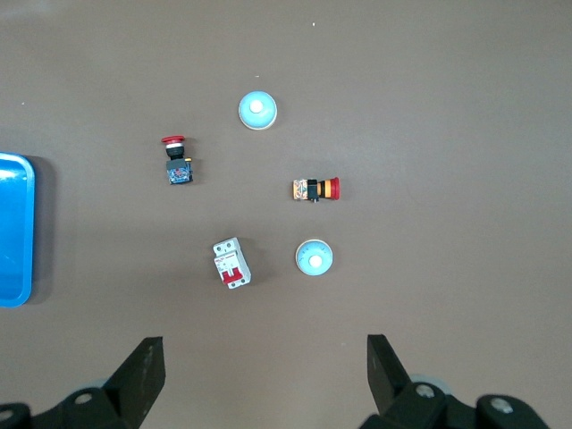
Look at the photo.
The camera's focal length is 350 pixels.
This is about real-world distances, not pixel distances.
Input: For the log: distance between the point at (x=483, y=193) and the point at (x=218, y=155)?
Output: 46.6 cm.
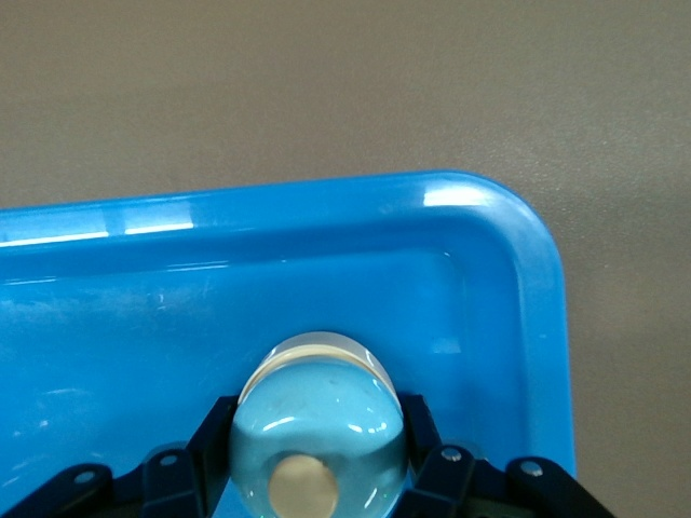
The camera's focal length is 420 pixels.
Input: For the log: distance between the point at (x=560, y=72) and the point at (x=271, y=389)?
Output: 15.2 cm.
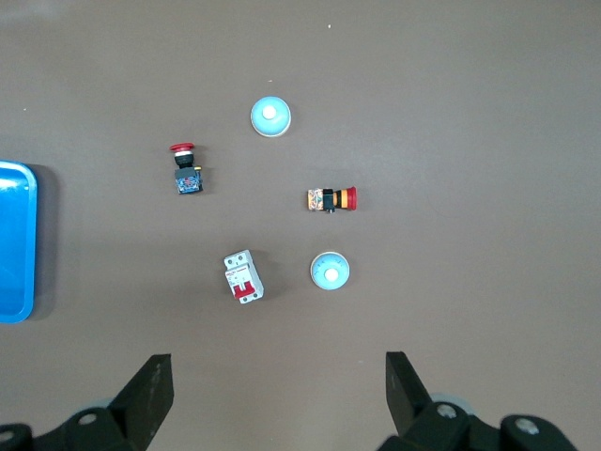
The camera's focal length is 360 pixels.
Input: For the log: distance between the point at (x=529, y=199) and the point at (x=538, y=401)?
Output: 35.4 cm.
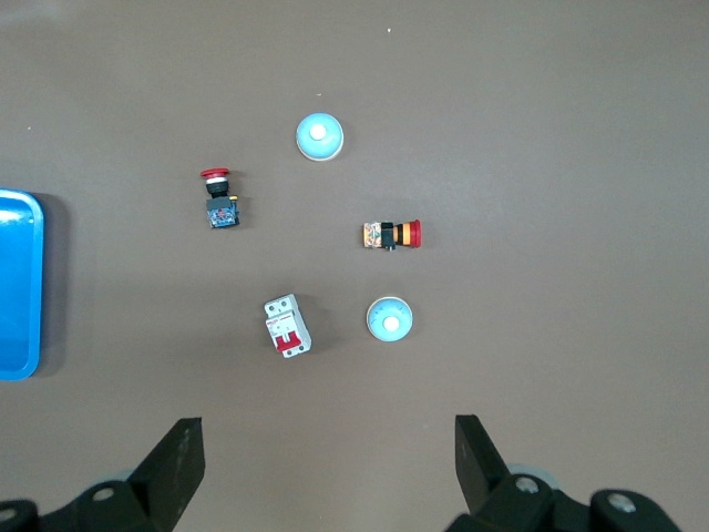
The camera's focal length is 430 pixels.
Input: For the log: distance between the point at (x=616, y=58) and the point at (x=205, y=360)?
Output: 71.0 cm.
